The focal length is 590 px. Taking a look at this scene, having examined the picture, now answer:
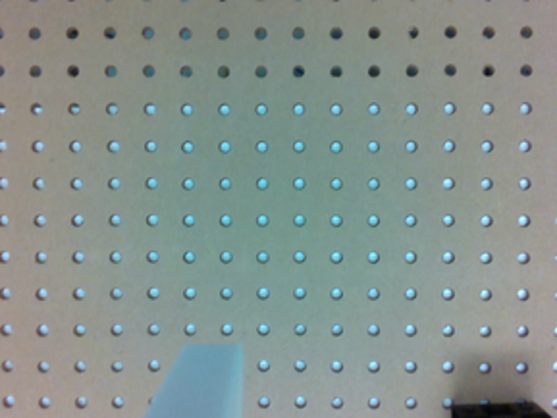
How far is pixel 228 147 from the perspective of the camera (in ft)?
1.304

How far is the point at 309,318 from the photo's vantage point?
40.2 cm

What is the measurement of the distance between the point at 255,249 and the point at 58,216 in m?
0.134

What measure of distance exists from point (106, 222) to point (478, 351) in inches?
10.46

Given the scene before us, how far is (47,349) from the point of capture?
1.315 feet

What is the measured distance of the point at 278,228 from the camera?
39.9cm

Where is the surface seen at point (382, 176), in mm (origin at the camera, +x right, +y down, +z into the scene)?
(70, -22, 398)

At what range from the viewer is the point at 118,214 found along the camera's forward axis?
398mm

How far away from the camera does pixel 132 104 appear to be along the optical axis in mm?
395

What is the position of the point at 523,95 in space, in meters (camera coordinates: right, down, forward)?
(0.162, -0.075, 0.398)

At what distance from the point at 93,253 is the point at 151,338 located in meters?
0.069

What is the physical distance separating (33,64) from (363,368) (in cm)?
30.0

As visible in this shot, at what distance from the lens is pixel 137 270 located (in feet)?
1.310

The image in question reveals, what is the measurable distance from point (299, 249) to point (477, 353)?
13.9 cm

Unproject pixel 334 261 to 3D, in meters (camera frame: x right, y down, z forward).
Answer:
(0.038, 0.035, 0.401)

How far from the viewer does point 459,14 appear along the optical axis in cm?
39.5

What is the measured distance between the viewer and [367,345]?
0.403m

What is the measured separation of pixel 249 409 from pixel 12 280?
182 millimetres
